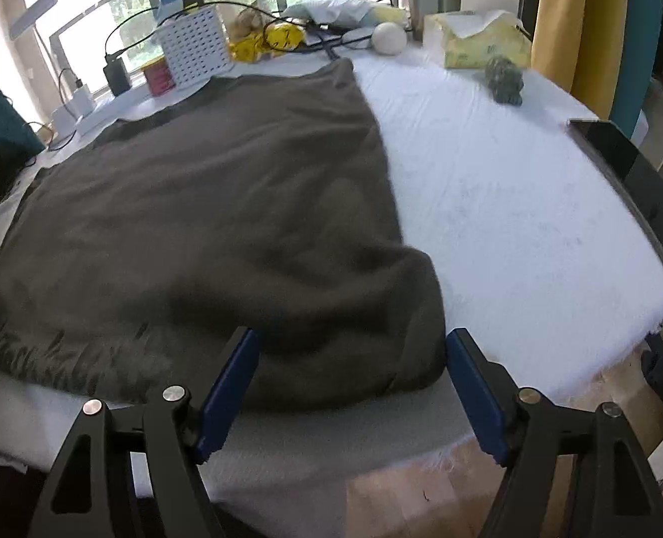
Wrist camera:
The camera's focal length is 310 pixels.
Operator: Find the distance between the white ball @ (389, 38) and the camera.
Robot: 0.283 metres
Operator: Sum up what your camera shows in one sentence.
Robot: My open gripper is in front of a dark cloth laid on a white-covered table, with assorted household items near a window behind it.
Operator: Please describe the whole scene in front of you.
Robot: A dark grey-brown cloth lies spread on a table with a white covering, with my two blue-padded gripper fingers in front of it. Along the back of the table are a white perforated basket, cables, a tissue box and other small items near a bright window. A dark, flat, glossy object is at the right edge, and wooden flooring shows at the lower right.
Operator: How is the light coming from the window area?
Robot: Very bright, washed out
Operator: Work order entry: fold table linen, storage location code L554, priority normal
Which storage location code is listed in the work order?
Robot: L554
